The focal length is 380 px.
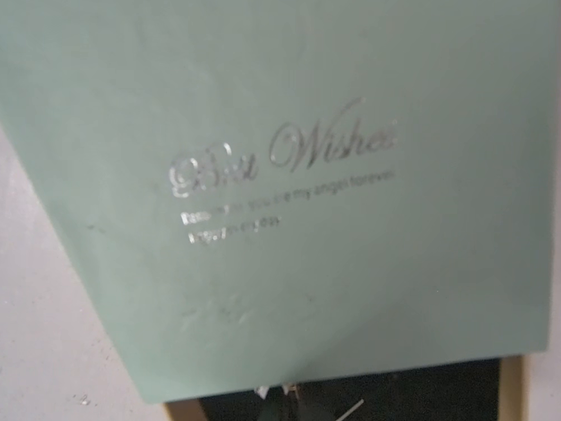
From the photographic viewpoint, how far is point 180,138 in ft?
0.219

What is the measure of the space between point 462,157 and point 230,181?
43 mm

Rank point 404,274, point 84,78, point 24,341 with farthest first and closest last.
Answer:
1. point 24,341
2. point 404,274
3. point 84,78

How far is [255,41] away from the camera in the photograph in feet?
0.201

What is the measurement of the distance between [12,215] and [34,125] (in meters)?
0.063

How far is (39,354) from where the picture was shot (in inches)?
5.38

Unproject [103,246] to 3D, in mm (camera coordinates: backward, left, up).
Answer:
(-75, 36, -7)

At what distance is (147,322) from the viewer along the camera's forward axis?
0.275 ft

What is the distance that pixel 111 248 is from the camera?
0.076 meters

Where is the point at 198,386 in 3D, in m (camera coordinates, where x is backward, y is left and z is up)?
(-0.092, 0.020, -0.039)

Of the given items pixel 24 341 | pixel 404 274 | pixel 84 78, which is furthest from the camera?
pixel 24 341

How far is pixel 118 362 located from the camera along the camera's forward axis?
0.138 metres

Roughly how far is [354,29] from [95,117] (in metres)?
0.047

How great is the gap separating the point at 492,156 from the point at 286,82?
40 mm

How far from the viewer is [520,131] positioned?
7.1 cm

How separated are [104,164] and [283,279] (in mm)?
42

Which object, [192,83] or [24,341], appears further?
[24,341]

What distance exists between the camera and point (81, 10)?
0.058 metres

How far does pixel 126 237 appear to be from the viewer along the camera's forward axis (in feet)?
0.246

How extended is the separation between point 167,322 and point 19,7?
0.063 meters

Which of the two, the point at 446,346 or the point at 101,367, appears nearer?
the point at 446,346

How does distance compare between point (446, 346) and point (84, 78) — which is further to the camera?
point (446, 346)

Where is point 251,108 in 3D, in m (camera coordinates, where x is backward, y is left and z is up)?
(-0.065, 0.005, 0.017)
